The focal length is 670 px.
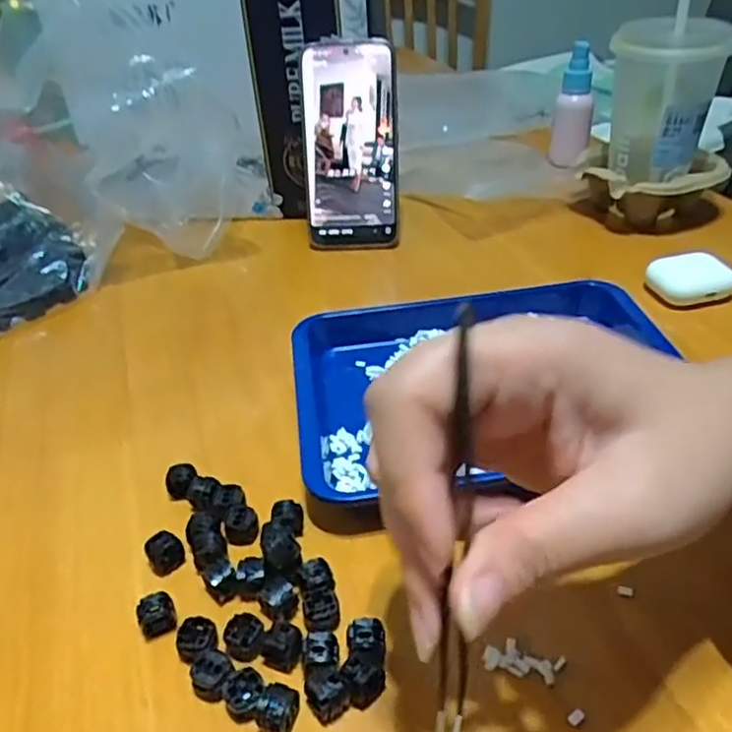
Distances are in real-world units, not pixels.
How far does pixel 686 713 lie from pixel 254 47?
0.517 metres

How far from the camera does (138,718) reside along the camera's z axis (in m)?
0.259

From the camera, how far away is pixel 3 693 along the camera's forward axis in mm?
270

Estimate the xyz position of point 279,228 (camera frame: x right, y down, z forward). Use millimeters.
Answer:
(-76, -122, 596)

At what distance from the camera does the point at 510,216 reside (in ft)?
1.939

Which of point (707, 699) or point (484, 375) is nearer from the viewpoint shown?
point (484, 375)

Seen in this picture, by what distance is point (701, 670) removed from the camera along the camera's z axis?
0.261 metres

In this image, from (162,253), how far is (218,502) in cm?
31.4

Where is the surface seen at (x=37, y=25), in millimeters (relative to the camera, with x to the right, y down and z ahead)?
(-215, -224, 441)

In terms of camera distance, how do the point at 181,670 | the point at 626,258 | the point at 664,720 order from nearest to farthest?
1. the point at 664,720
2. the point at 181,670
3. the point at 626,258

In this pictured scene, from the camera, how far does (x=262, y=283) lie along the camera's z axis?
51.8cm

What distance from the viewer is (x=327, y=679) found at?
25.4 centimetres

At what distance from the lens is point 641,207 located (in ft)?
1.774

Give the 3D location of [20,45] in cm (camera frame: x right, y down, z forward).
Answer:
(-23.0, -21.3, 44.8)

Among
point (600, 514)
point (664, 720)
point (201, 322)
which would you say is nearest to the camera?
point (600, 514)

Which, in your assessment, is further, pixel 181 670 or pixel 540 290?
pixel 540 290

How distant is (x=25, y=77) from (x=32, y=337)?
180 mm

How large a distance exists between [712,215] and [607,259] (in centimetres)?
11.4

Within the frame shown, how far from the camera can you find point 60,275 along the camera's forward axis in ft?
1.665

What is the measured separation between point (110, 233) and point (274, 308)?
153 mm

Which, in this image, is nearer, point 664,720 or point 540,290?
point 664,720

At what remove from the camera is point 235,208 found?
603 millimetres

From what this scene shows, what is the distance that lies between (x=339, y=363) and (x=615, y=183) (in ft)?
0.923
